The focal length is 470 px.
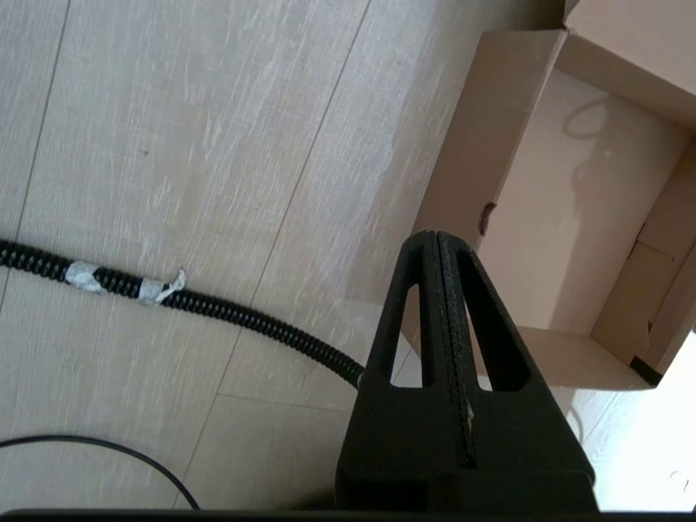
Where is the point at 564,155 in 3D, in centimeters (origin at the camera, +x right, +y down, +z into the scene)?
(24.2, -11.8, 50.5)

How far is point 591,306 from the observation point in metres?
0.59

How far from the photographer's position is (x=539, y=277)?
55.5cm

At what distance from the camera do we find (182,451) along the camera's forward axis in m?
0.52

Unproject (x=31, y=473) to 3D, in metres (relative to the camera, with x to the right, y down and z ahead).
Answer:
(-0.308, 0.209, 0.487)

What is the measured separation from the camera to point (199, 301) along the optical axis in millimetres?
455

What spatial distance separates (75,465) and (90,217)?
0.26 metres

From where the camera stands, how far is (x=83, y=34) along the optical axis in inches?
14.51

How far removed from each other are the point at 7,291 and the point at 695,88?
2.020 ft

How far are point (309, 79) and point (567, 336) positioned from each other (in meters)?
0.45

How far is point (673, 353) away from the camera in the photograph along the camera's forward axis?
491 mm

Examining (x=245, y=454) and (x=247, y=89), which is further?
(x=245, y=454)

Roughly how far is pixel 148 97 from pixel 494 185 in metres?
0.29

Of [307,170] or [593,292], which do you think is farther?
[593,292]

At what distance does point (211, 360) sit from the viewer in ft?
1.62

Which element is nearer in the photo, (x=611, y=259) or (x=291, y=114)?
(x=291, y=114)

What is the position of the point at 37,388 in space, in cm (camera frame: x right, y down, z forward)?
(-28.3, 11.7, 45.7)

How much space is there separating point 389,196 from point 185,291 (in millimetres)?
216

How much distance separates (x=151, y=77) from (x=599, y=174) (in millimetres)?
473

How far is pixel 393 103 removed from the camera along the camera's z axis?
1.461 ft

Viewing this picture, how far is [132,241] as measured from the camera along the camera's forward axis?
1.419 ft
